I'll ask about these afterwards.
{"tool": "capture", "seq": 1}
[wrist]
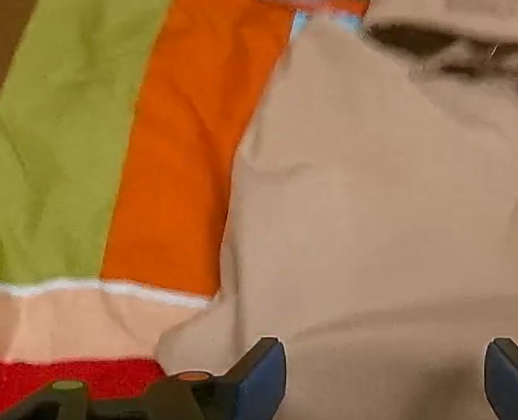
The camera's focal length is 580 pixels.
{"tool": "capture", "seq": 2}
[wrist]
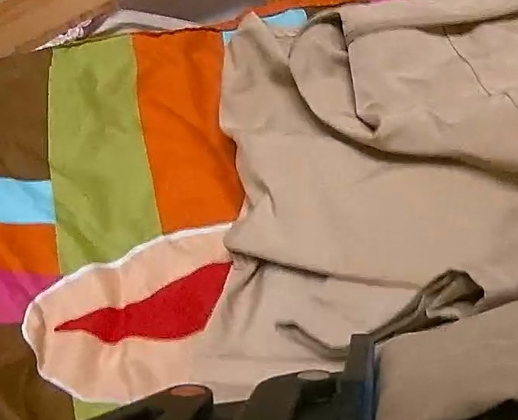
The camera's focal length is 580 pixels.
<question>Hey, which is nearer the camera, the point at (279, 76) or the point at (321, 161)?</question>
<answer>the point at (321, 161)</answer>
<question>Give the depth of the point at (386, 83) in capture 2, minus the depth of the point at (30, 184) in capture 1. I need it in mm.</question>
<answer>98 mm</answer>
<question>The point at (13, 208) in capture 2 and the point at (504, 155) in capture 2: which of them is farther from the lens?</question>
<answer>the point at (13, 208) in capture 2</answer>
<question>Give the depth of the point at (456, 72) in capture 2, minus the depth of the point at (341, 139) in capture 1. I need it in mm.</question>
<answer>72 mm</answer>
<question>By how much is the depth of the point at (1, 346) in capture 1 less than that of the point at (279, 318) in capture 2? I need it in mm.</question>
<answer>69 mm</answer>
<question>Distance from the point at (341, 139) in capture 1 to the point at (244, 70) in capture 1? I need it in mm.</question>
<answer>roughly 100 mm</answer>
